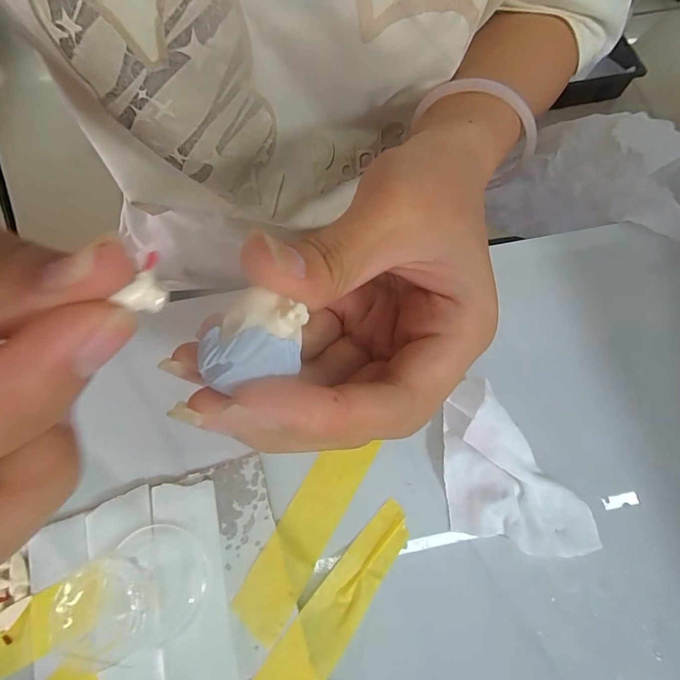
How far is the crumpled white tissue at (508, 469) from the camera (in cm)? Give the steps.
Edge pixels: (463, 380), (599, 549)
Physical size: about 8.0 cm
Apparent size = sqrt((599 - 463)^2 + (549 - 380)^2) = 217 px
Focal length: about 400 px
Distance from the camera = focal length * physical size / apparent size = 400 * 8.0 / 217 = 14.7 cm
